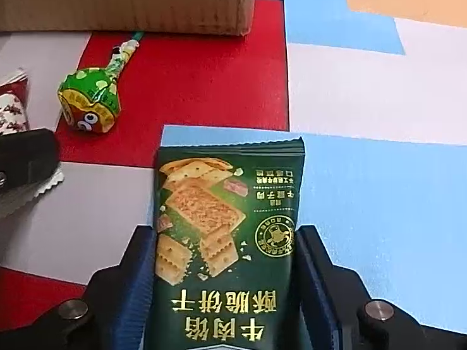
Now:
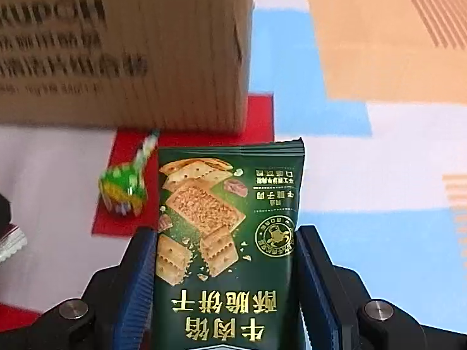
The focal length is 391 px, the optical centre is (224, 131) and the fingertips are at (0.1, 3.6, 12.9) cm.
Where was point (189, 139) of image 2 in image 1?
[179, 44]
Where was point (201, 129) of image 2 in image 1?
[194, 30]
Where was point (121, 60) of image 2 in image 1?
out of view
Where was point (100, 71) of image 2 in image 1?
out of view
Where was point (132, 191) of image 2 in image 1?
[99, 99]
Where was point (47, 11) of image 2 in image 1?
out of view
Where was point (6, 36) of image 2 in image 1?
out of view
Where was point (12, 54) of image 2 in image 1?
out of view
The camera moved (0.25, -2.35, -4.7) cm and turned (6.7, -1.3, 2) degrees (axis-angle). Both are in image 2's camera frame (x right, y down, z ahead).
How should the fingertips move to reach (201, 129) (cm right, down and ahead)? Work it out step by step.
Match in image 1: (194, 30)
Lens distortion: small
Without the rotation = (194, 30) rotated by (-6.7, 1.3, -2) degrees = (201, 79)
Shift in y = 79 - 129 = -50 px
Pixels from centre = 79 - 131 = -52 px
Depth = (focal length * move down - pixels from centre * move ahead) / shift = (391 * (-2.35) - (-52) * (-4.7)) / (-50) = (-918.85 - 244.4) / (-50) = -1163.25 / (-50) = 23.3 cm
Right of the camera = (x - centre x) * depth / focal length = (201 - 224) * 23.3 / 391 = -1.4 cm
Down from the camera = (y - centre y) * depth / focal length = (129 - 131) * 23.3 / 391 = -0.1 cm
From the fingertips = (right, down, depth) - fingertips = (-1.4, -0.1, 23.3) - (0.1, 3.6, 12.9) = (-1.5, -3.7, 10.4) cm
Is that point where the fingertips would close? no
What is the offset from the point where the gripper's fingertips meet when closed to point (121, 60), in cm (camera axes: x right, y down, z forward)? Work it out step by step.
Match in image 1: out of view, so can't triangulate
Estimated depth ≈ 18.5 cm
Right of the camera ≈ -5.1 cm
Down from the camera ≈ -3.5 cm
From the fingertips = (right, down, depth) - fingertips = (-5.1, -3.5, 18.5) - (0.1, 3.6, 12.9) = (-5.2, -7.1, 5.6) cm
Is that point where the fingertips would close? no
